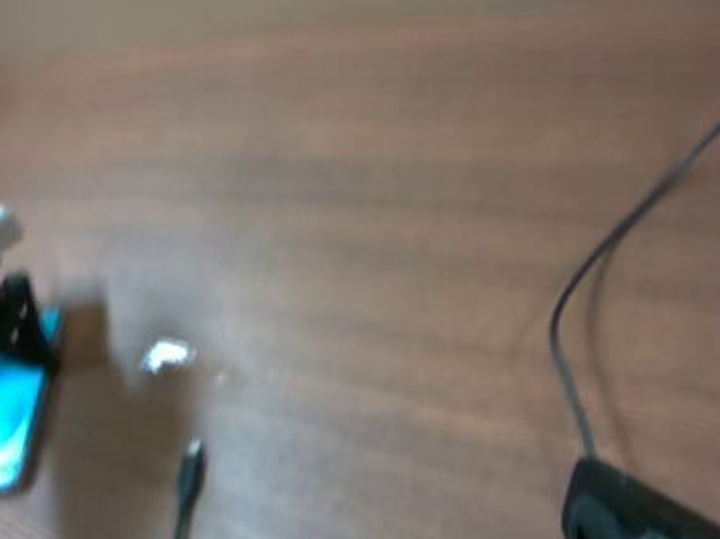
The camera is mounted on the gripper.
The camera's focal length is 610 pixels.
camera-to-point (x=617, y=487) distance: 88 millimetres
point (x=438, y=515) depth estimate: 314 millimetres
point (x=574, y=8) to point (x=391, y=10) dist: 159 millimetres
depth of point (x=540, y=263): 390 millimetres
